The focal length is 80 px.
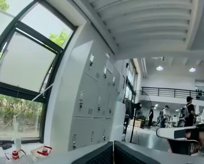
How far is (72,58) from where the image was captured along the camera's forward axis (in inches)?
43.33

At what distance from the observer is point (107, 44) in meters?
2.132

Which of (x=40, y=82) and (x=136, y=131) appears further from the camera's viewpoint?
(x=136, y=131)

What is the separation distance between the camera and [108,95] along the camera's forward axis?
1.218 m

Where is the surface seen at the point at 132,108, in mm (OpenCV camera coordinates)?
(1250, 1058, 2962)

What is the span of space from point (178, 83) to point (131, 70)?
4473 millimetres

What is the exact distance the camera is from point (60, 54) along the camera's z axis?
1.346 m

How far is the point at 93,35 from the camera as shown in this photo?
165.9cm

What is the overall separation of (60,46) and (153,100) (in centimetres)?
722.9

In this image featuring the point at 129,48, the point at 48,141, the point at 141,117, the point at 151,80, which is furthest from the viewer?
the point at 151,80

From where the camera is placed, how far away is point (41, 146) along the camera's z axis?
77.6 centimetres

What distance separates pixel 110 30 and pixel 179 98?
23.883 ft

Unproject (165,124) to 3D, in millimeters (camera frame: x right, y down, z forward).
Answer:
(3592, 2249, 3188)

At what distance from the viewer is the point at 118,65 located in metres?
2.713

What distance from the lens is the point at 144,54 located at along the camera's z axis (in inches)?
77.36

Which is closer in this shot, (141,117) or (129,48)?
(129,48)

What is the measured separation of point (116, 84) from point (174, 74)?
7.047 m

